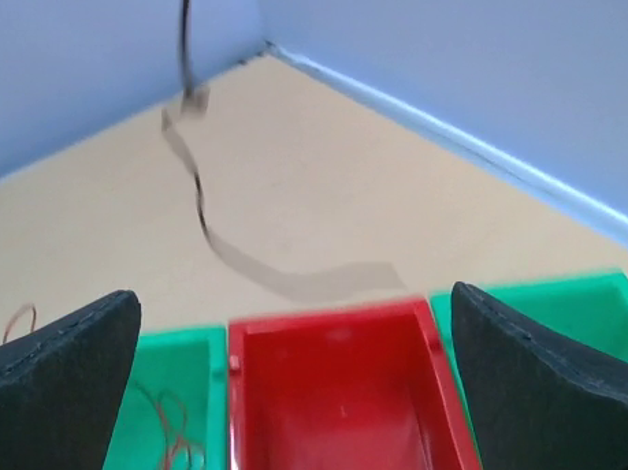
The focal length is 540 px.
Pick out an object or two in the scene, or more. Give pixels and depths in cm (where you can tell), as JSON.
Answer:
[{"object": "dark strand", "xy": [185, 11]}, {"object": "red bin", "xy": [344, 447], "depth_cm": 34.0}]

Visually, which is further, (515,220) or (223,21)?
(223,21)

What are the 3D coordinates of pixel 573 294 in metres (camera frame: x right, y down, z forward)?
(0.155, 0.035, 0.321)

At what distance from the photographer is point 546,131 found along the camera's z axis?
48.4cm

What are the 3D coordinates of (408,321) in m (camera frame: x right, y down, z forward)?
(0.056, 0.051, 0.322)

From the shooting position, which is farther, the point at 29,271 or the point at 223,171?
the point at 223,171

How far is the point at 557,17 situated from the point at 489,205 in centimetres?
16.1

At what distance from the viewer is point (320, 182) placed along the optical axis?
522 mm

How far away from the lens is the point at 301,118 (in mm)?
598

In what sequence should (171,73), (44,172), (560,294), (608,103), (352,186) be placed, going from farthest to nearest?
(171,73), (44,172), (352,186), (608,103), (560,294)

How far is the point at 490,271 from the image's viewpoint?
43.2 centimetres

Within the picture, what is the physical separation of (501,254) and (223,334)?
0.804 ft

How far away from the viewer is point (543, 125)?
1.583 ft

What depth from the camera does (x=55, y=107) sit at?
61.1 cm

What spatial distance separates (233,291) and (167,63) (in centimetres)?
37.2

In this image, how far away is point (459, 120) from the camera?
1.837ft

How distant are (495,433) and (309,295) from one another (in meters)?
0.317

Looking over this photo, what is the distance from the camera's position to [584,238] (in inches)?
17.65
